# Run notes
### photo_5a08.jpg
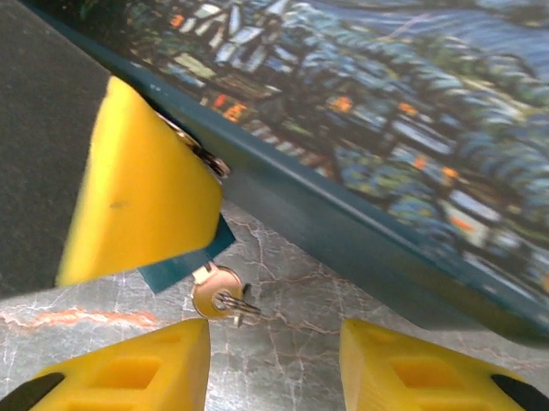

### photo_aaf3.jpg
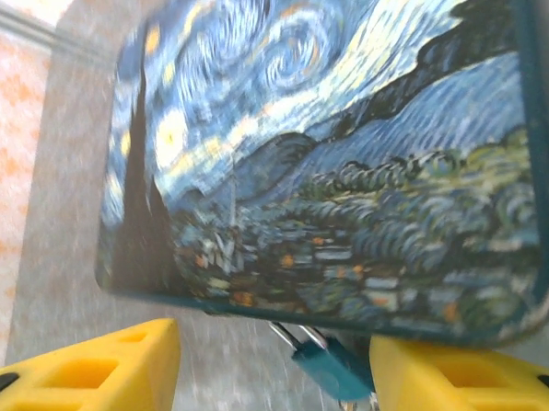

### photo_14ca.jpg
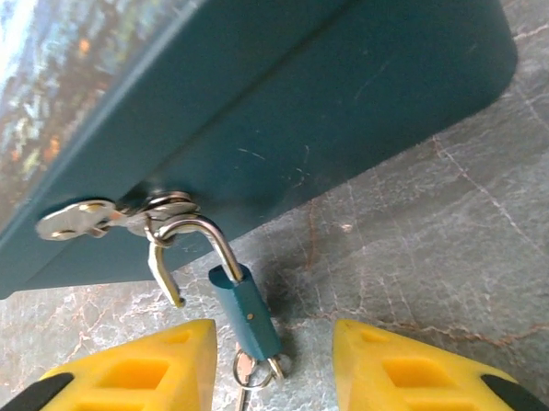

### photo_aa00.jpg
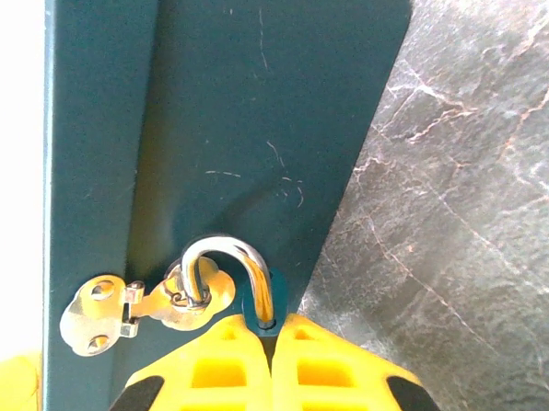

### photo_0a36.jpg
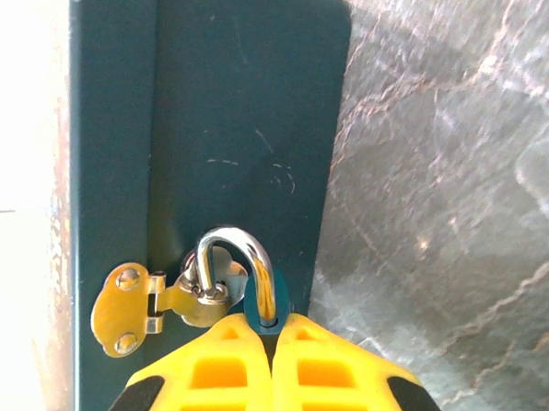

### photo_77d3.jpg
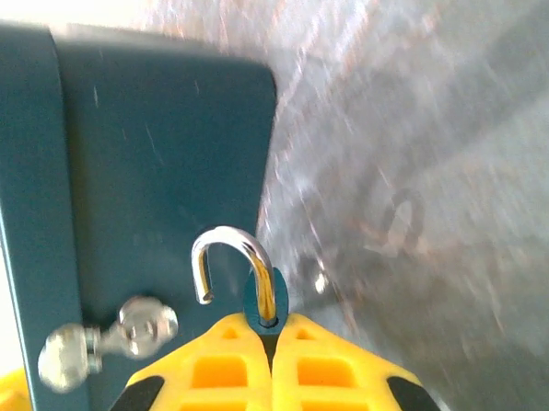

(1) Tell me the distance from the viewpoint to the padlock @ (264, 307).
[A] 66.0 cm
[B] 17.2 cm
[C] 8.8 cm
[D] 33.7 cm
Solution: C
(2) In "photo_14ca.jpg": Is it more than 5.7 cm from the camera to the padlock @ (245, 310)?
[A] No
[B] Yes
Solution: B
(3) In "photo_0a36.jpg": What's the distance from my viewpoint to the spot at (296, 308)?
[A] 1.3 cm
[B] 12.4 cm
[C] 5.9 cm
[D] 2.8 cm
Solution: B
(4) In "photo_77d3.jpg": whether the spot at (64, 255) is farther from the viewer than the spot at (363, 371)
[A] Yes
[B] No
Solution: A
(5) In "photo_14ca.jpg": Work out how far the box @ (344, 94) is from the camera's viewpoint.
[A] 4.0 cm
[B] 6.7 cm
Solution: B
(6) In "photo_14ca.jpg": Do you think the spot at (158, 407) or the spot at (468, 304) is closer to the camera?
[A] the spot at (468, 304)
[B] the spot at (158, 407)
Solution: B
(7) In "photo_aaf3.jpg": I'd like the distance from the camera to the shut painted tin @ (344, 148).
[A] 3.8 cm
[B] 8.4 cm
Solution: B
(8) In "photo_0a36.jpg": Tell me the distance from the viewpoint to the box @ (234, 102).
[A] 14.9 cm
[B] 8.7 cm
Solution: B
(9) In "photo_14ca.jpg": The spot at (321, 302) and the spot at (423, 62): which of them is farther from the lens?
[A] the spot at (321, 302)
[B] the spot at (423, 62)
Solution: A
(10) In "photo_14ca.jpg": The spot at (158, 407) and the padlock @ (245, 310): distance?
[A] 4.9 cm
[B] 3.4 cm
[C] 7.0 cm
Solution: A
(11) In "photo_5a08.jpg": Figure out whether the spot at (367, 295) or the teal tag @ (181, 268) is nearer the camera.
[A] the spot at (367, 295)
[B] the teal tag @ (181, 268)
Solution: B
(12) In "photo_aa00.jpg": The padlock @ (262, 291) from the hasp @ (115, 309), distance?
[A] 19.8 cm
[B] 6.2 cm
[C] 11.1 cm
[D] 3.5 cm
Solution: D
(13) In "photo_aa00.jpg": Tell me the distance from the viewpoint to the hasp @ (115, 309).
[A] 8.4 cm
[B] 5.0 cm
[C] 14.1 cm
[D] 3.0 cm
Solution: A
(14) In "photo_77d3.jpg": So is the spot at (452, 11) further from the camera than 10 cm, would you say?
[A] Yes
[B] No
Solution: B
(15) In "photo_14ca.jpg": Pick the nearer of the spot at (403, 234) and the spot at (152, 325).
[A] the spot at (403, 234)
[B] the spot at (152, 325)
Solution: A
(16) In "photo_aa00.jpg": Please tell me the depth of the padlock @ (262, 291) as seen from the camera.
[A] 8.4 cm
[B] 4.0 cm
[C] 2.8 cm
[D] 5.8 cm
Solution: A
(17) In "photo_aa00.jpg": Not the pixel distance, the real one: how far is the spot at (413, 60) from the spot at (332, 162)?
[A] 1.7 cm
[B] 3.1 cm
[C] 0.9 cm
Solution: B
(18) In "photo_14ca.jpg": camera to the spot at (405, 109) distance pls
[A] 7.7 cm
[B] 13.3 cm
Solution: A
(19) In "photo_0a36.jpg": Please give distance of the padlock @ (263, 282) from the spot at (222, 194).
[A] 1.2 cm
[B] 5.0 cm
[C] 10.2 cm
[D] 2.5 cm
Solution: D
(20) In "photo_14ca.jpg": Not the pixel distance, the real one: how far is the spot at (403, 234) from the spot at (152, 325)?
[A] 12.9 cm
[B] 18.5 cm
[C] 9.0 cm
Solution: A
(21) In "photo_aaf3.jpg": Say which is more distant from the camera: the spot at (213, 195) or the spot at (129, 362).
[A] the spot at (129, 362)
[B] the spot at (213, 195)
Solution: B
